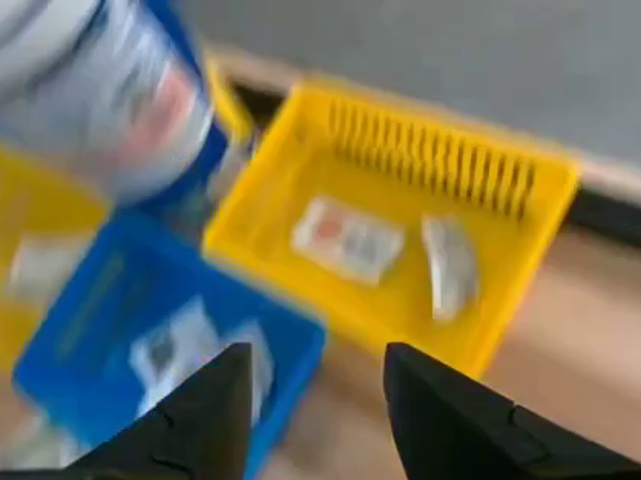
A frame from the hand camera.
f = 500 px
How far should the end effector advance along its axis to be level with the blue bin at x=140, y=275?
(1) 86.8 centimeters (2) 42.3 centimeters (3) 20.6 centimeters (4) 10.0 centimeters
3
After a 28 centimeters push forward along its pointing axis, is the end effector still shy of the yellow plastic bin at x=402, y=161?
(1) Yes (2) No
2
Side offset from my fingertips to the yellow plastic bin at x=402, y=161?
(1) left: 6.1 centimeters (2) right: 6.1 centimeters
2
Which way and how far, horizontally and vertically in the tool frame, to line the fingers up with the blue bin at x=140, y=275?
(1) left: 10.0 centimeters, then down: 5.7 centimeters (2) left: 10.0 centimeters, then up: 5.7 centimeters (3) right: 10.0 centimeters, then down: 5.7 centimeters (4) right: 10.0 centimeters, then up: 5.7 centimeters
1
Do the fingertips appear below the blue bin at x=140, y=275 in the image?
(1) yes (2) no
1
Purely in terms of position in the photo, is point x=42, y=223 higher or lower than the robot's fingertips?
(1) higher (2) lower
1
